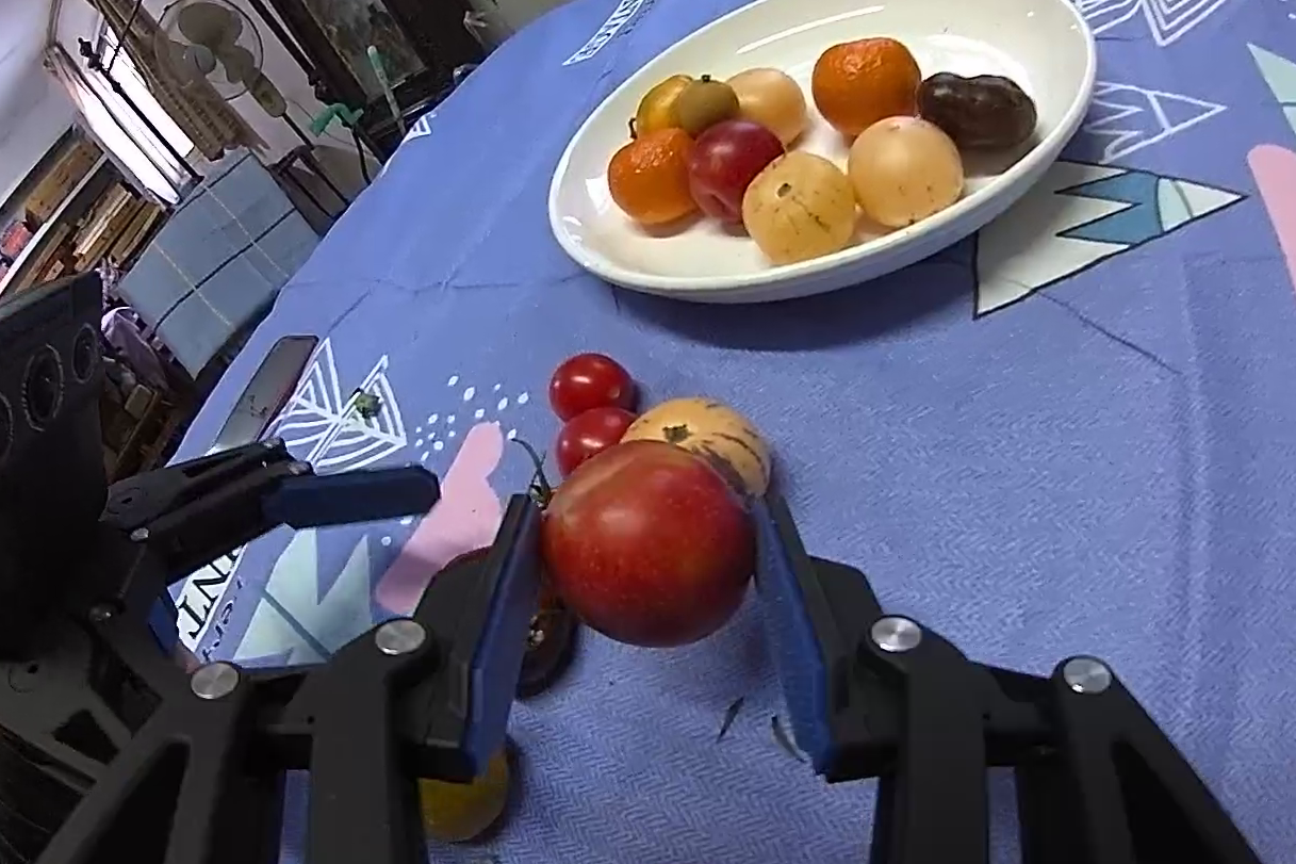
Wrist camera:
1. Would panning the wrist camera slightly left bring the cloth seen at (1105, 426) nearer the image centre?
no
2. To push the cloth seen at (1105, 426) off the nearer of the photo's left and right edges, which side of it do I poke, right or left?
left
